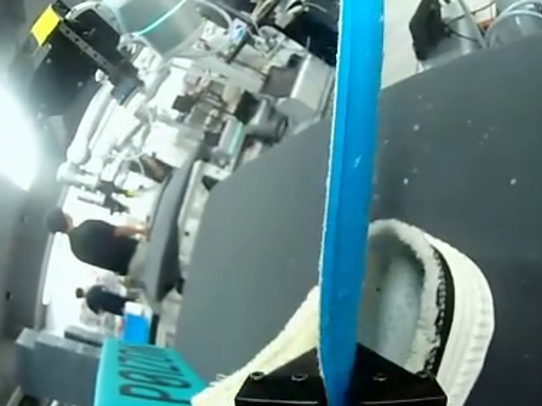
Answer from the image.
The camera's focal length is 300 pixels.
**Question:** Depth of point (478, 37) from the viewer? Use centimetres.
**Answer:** 62.7 centimetres

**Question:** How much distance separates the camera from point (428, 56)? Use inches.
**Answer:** 32.2 inches

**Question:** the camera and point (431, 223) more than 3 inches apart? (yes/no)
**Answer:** yes

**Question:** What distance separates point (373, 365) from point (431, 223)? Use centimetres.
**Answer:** 10.6 centimetres

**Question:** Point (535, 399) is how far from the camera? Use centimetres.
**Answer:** 6.8 centimetres

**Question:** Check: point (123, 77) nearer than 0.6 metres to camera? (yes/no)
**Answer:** yes

